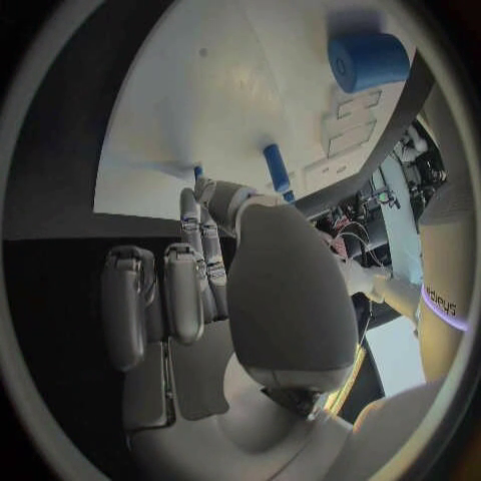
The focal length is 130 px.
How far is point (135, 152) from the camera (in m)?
0.082
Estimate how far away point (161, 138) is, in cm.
8.3
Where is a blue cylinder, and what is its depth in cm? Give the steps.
Pixel: (273, 155)
Edges: (270, 146), (284, 192)
Apparent span = √((284 - 270)² + (192 - 146)²) = 48 px
True span ≈ 4.0 cm
Distance = focal length · true span / apparent span = 130 · 4.0 / 48 = 10.8 cm
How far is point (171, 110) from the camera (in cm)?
6.8
